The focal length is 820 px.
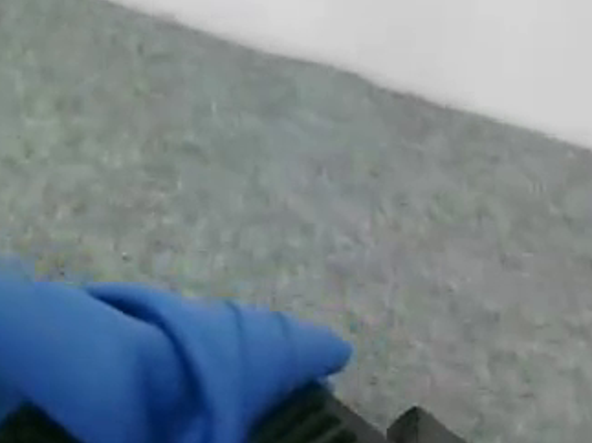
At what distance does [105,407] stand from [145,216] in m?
0.274

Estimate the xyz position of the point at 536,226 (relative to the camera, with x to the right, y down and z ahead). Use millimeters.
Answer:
(128, 2, 448)

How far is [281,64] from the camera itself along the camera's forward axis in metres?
0.461

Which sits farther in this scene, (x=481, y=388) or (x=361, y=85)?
(x=361, y=85)

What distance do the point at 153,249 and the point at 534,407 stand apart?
0.183 meters

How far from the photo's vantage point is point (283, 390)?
0.113 m

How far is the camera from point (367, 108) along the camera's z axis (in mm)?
461

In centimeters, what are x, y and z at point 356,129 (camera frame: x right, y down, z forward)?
(3.3, -5.0, 44.9)

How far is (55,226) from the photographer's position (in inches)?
13.87

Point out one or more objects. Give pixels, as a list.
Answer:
- blue shirt (19, 341)

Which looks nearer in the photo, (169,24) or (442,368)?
(442,368)

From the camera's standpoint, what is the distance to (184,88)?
42.8cm

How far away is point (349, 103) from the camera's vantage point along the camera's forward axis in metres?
0.460

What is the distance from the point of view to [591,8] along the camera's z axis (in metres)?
0.456

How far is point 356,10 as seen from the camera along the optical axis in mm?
473

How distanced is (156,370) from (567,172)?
416mm

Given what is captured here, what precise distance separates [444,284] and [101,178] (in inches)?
6.71
